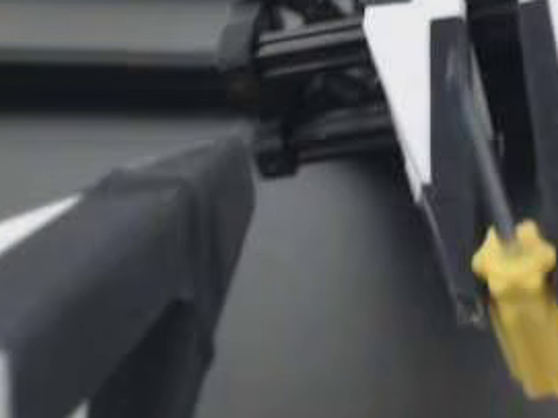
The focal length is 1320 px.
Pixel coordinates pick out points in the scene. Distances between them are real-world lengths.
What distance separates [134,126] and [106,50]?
66 millimetres

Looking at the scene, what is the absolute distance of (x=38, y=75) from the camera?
0.73m

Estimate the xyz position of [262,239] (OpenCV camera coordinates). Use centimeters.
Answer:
(-0.7, 1.4, 59.5)

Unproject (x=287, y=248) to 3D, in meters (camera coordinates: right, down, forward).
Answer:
(0.004, 0.017, 0.590)

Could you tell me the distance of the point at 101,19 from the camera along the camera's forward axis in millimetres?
808

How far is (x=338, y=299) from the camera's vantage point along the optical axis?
557 millimetres

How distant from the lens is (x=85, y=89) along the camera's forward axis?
2.393 feet

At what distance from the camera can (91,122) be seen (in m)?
0.70

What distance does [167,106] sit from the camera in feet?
2.32

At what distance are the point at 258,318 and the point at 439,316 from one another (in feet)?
0.24

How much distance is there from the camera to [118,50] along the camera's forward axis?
735 millimetres

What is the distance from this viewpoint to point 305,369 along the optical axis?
20.46 inches

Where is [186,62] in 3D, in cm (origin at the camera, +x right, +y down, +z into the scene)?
(-5.0, -8.0, 72.1)

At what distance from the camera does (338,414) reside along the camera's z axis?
49.7 cm
